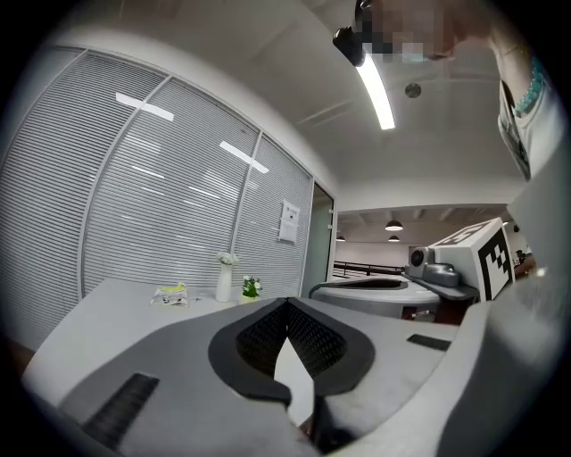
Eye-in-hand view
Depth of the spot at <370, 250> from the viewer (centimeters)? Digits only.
473.2
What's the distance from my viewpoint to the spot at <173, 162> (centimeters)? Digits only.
75.5
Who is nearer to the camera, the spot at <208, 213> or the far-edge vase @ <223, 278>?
far-edge vase @ <223, 278>
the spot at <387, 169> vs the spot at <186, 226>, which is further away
spot at <387, 169>
